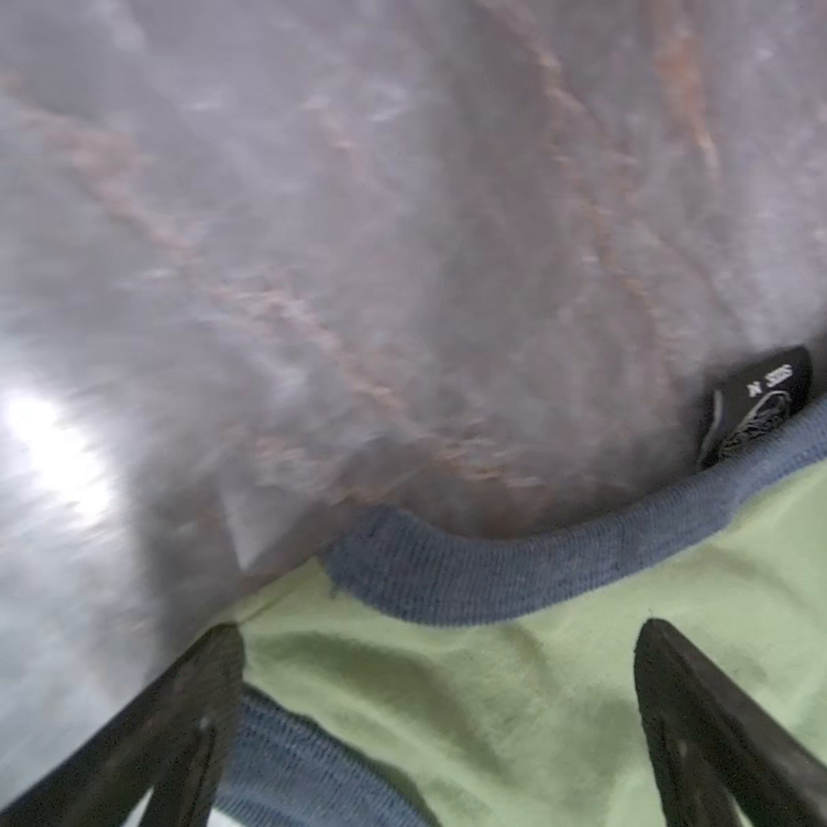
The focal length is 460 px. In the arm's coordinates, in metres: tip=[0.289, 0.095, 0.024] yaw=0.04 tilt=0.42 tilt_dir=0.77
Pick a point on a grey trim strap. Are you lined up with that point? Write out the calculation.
Grey trim strap: at (400, 549)
Where the gripper would land: (418, 630)
Gap right in the image: about -0.003 m
Gap up in the image: about 0.018 m
Image right, in the arm's axes = (cos(yaw), sin(yaw)) = (cos(0.04), sin(0.04)) = (0.999, 0.040)
Image up, in the arm's axes = (-sin(yaw), cos(yaw)) = (-0.040, 0.999)
Move = gap right * image right + gap up * image up = -0.003 * (0.999, 0.040) + 0.018 * (-0.040, 0.999) = (-0.004, 0.018) m
Target = tip + move = (0.289, 0.095) + (-0.004, 0.018) = (0.285, 0.113) m
Distance to move = sqrt((-0.004)^2 + 0.018^2) = 0.018 m
Lined up (within 0.02 m)? 0.018 < 0.02, so yes
